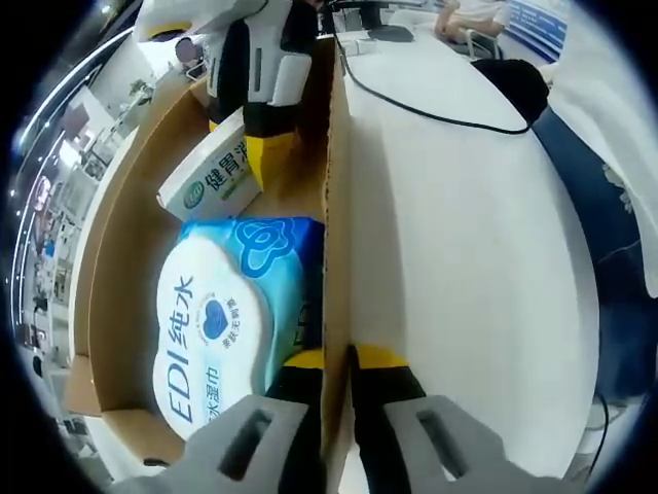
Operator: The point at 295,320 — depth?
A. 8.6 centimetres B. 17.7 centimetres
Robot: A
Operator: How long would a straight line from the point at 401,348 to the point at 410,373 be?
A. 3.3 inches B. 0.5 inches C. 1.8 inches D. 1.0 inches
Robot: C
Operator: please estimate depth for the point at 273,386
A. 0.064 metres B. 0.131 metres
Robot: A
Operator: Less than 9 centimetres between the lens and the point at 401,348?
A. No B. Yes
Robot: A
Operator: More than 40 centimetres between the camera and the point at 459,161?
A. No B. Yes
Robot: A
